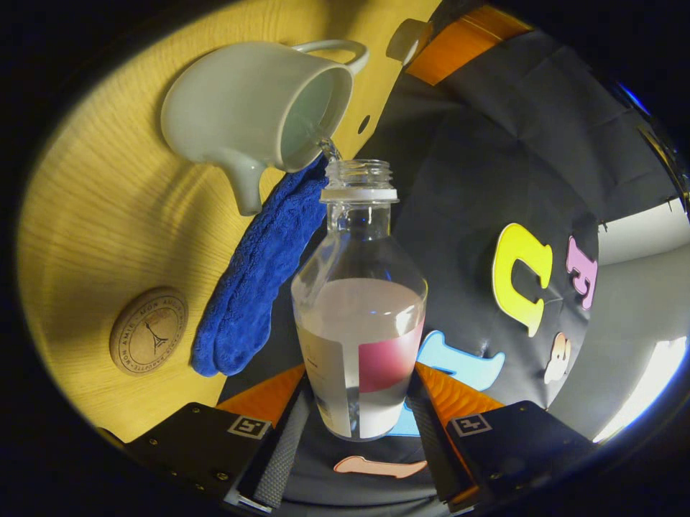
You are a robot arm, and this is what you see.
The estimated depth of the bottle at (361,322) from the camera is 74 millimetres.
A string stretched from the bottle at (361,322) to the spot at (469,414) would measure 64 millimetres.
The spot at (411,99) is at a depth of 517 millimetres.
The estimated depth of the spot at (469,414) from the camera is 60 millimetres.
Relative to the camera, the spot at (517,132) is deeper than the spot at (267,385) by 386 millimetres.
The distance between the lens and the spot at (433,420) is 68 millimetres.
